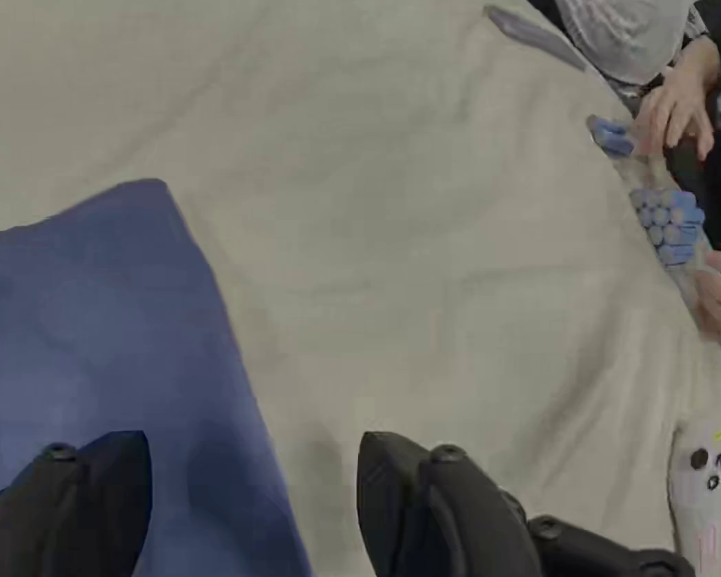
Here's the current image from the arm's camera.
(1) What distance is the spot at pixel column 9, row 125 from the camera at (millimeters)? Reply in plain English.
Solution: The spot at pixel column 9, row 125 has a depth from the camera of 144mm.
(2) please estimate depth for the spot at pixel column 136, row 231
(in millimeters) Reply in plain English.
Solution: In camera coordinates, the spot at pixel column 136, row 231 has a depth of 134mm.
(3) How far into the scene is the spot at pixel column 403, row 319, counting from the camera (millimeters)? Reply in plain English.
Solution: Relative to the camera, the spot at pixel column 403, row 319 sits at a depth of 171mm.
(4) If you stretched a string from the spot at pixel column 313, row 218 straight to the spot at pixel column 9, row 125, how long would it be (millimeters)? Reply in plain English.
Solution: From the spot at pixel column 313, row 218 to the spot at pixel column 9, row 125 it is 185mm.
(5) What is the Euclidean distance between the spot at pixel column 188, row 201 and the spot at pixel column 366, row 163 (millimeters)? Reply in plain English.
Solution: Measured in 3D, the distance from the spot at pixel column 188, row 201 to the spot at pixel column 366, row 163 is 96mm.
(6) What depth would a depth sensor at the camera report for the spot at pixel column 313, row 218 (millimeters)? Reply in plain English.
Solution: Measured from the camera, the spot at pixel column 313, row 218 is 179mm away.
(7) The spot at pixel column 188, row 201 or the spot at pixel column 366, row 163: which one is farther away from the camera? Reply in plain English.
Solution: Of the spot at pixel column 188, row 201 and the spot at pixel column 366, row 163, the more distant from the viewpoint is the spot at pixel column 366, row 163.
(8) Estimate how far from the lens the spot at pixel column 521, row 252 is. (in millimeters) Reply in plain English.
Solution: The distance from the camera to the spot at pixel column 521, row 252 is 216mm.
